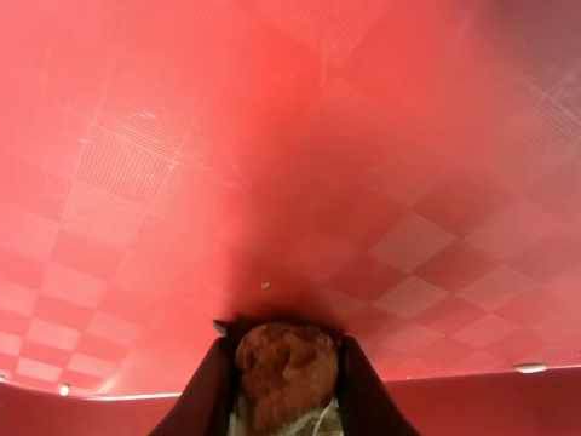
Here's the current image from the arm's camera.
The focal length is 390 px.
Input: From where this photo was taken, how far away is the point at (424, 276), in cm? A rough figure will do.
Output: 8
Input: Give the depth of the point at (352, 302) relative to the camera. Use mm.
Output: 83
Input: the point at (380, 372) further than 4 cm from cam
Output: yes
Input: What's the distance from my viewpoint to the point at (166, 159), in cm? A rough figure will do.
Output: 6
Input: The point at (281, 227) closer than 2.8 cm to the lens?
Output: no
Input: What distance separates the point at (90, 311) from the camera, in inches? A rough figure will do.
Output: 3
